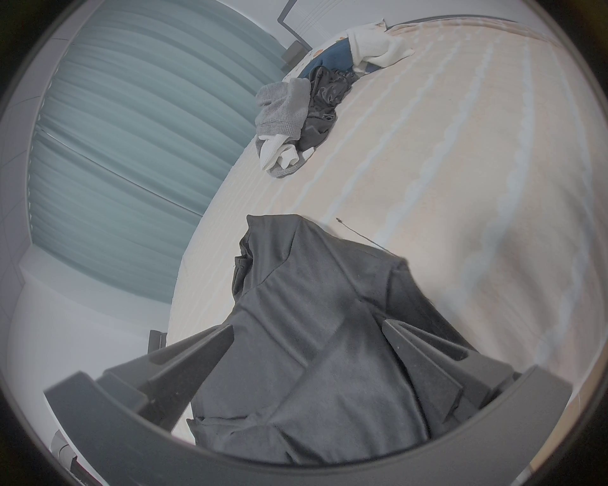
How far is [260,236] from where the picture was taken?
28.0cm

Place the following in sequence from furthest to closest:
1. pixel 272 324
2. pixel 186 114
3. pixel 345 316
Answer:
pixel 186 114 > pixel 272 324 > pixel 345 316

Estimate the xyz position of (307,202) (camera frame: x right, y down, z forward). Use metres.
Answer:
(0.006, -0.060, 0.241)

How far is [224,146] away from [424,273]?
5.206ft

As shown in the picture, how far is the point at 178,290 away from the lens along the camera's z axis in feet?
3.047

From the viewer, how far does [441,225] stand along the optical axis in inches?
4.17

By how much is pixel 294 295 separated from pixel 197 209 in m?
1.657

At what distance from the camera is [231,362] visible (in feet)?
0.699

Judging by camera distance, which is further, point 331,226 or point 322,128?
point 322,128

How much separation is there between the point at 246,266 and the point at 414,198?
0.856ft

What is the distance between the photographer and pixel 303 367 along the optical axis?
12.9 cm

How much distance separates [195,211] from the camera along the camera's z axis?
4.655ft

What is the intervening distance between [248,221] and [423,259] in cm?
30.5

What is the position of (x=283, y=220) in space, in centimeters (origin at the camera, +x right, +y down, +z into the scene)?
(-3.1, -3.4, 24.3)

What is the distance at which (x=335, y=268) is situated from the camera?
15.3cm

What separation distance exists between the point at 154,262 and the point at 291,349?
2226 millimetres

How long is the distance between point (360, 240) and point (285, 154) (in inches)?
9.05

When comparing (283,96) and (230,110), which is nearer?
(283,96)

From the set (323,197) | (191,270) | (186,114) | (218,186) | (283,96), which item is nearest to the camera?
(323,197)

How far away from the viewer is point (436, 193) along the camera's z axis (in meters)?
0.116

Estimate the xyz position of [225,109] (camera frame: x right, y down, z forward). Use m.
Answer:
(-0.635, -1.092, 1.027)

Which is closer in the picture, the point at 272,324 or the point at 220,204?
the point at 272,324

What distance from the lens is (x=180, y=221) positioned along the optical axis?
1407 mm
